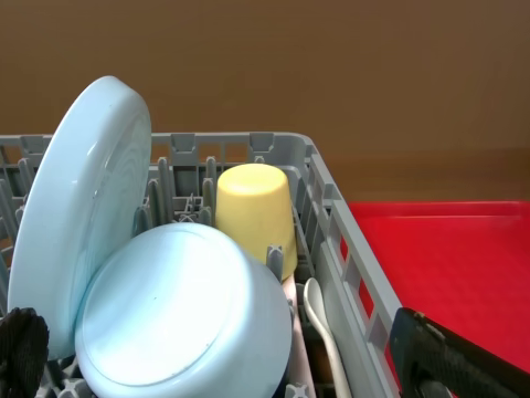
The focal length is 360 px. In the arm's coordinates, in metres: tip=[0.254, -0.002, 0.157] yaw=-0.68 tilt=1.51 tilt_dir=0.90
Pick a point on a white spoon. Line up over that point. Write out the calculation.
White spoon: at (317, 315)
Going straight down, the gripper lands: below the picture
Error right in the picture ≈ 0.073 m
Error up in the picture ≈ 0.129 m
Picture right, in the arm's axes = (cos(yaw), sin(yaw)) = (cos(-0.68), sin(-0.68)) = (0.778, -0.629)
Picture up, in the arm's axes = (-sin(yaw), cos(yaw)) = (0.629, 0.778)
Move = error right · picture right + error up · picture up = 0.073 · (0.778, -0.629) + 0.129 · (0.629, 0.778) = (0.138, 0.054) m
New position = tip + move = (0.254, -0.002) + (0.138, 0.054) = (0.392, 0.052) m
Length of the move = √(0.138² + 0.054²) = 0.148 m
Lined up before moving (within 0.02 m)? 0.148 ≥ 0.02, so no
